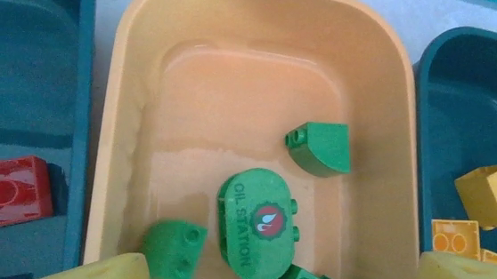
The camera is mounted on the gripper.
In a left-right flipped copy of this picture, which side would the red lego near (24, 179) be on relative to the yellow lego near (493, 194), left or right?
right
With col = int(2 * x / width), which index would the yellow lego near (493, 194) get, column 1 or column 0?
column 1
